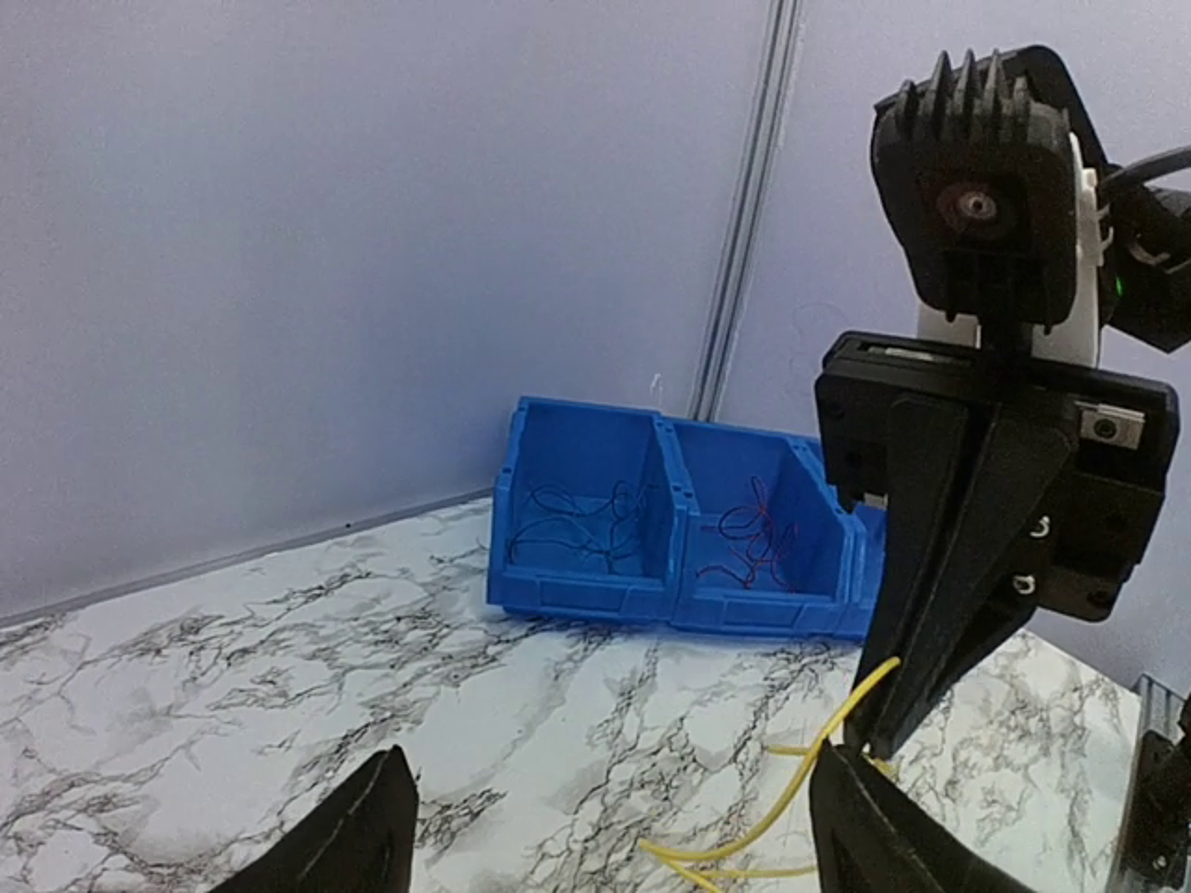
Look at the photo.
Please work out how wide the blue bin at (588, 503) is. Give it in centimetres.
Approximately 15.2 centimeters
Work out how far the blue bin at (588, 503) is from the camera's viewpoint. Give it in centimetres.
Approximately 69.7 centimeters
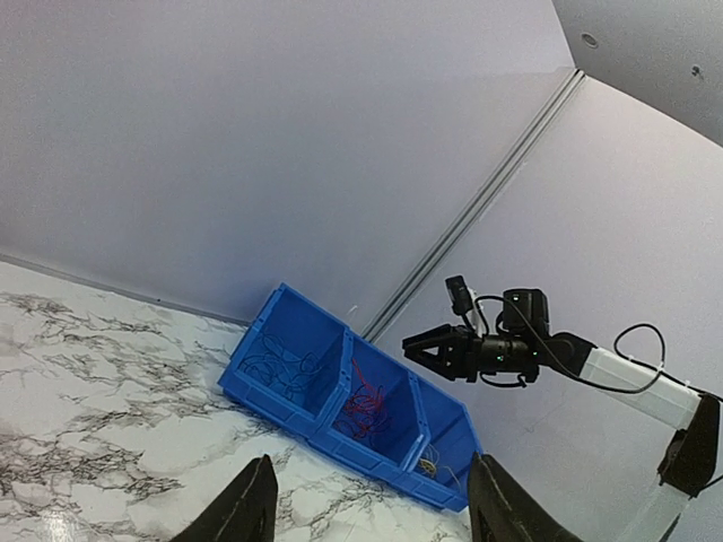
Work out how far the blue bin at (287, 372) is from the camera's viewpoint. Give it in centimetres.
Approximately 65.3 centimeters
